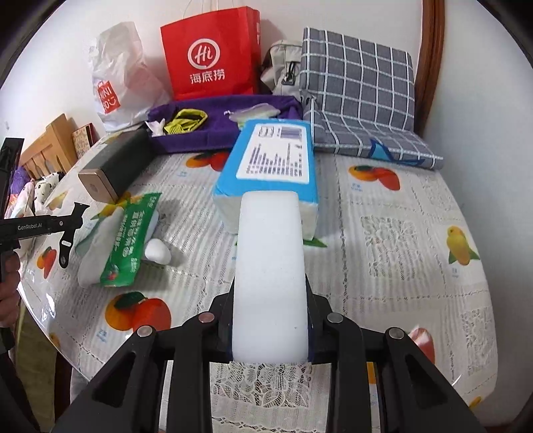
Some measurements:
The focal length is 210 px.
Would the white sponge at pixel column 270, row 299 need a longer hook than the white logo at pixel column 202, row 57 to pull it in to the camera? no
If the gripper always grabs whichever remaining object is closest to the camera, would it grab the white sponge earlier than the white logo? yes
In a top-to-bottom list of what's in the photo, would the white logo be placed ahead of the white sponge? yes
